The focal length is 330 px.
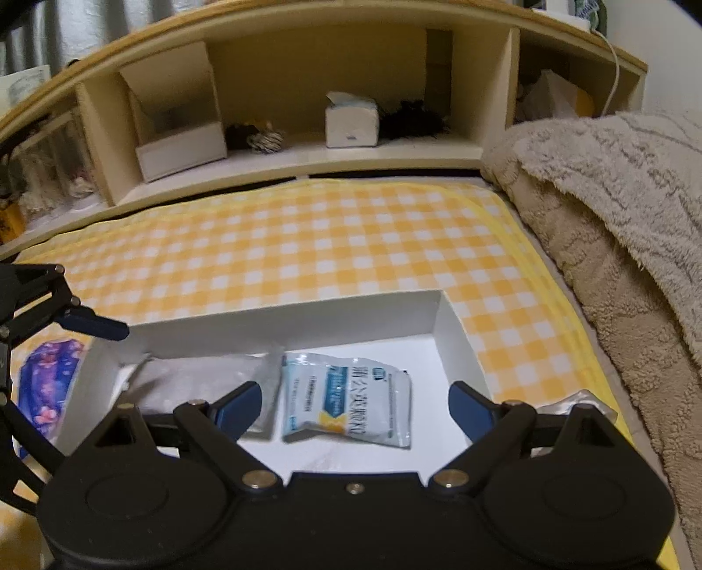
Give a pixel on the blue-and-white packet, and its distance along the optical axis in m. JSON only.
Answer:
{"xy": [346, 402], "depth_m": 0.223}

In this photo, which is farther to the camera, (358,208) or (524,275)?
(358,208)

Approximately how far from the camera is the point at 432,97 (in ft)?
2.06

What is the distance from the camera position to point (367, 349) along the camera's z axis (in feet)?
0.89

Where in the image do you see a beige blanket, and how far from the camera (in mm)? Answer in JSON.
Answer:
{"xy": [614, 220], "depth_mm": 229}

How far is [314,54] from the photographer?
0.53m

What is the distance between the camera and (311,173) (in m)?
0.49

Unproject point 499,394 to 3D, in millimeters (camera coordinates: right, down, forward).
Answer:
(113, 73, 239)

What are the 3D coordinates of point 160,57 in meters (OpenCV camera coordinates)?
(-0.337, -0.420, 0.357)

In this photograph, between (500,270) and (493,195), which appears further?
(493,195)

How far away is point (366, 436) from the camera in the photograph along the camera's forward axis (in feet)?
0.68

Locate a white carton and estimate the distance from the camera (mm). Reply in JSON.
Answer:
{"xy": [180, 154], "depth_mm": 499}

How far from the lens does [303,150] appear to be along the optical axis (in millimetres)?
528

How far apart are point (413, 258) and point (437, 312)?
106mm

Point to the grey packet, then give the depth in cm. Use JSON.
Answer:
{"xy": [205, 377], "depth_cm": 23.1}

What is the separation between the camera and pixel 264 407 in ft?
0.74

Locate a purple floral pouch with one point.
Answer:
(48, 380)

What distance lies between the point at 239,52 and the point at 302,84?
6.23 inches

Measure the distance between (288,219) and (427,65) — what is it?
512mm

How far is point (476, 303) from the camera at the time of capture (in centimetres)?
30.4

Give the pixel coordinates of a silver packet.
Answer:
(573, 399)

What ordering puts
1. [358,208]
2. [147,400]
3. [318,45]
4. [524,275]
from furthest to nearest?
1. [318,45]
2. [358,208]
3. [524,275]
4. [147,400]

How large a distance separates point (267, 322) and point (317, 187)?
0.27 meters
